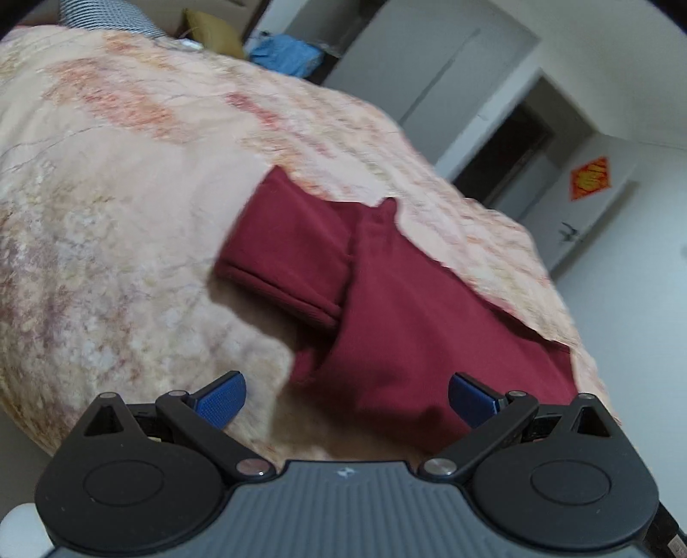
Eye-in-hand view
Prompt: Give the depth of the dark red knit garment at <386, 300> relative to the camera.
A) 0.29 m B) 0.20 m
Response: B

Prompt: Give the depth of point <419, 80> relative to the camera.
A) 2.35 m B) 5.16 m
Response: A

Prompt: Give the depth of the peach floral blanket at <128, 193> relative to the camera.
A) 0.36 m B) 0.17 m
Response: B

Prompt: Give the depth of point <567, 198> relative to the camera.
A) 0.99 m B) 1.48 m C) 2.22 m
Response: C

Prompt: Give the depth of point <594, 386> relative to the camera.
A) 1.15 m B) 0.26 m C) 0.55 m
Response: C

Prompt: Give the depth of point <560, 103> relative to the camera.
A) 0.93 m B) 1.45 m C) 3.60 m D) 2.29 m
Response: D

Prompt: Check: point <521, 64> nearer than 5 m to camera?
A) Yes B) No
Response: A

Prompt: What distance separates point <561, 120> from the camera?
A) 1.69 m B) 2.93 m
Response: B

